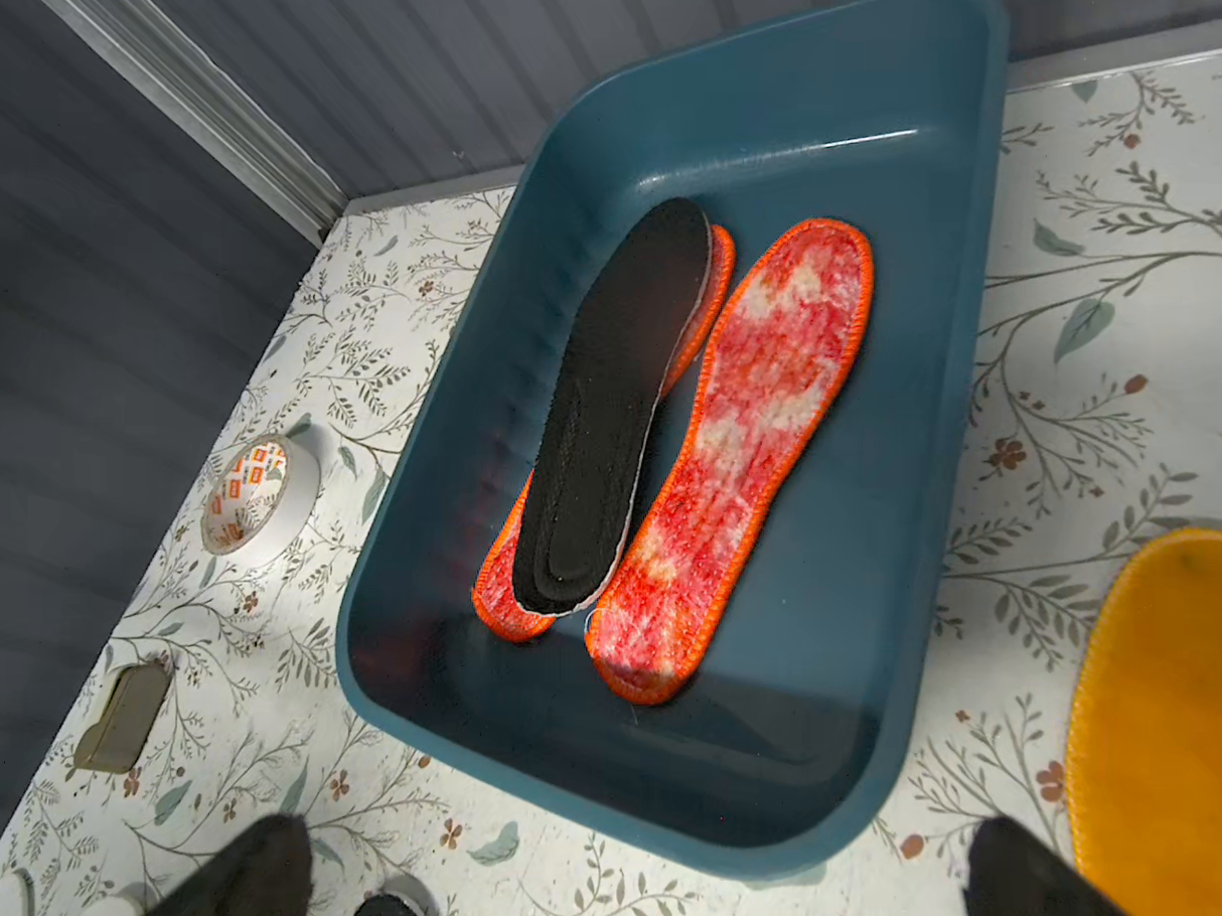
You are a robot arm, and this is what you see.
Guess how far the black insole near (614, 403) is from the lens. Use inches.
Approximately 13.9 inches.
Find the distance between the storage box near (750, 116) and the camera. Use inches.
Approximately 14.7 inches.
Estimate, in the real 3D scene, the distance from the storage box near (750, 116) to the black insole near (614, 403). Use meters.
Approximately 0.168 meters.
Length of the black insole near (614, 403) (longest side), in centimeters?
Approximately 23.1 centimeters.
